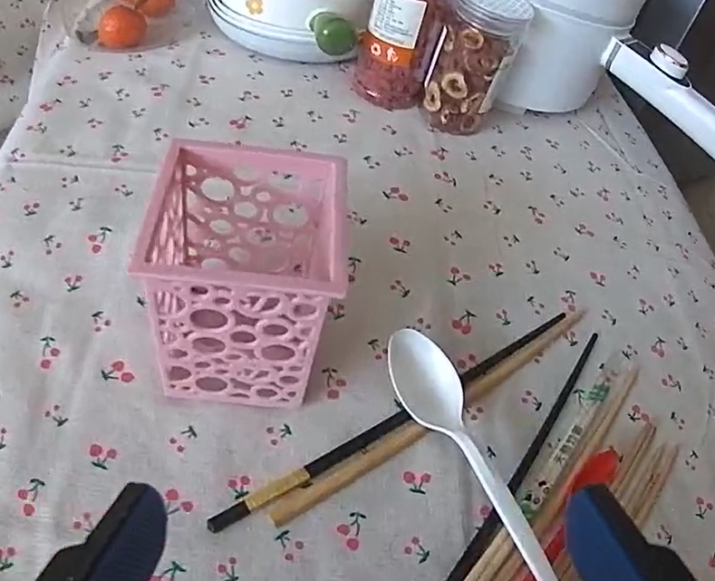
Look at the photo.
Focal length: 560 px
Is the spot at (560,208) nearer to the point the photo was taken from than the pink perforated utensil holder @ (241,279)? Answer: nope
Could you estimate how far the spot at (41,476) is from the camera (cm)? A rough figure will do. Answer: Depth: 21 cm.
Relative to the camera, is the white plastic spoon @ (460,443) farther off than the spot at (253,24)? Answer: nope
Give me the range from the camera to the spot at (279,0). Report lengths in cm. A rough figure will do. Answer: Maybe 39 cm.
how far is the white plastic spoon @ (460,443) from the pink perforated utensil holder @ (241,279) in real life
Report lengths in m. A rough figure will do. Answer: Roughly 0.13 m.
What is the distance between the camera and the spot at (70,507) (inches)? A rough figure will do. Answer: Approximately 8 in.
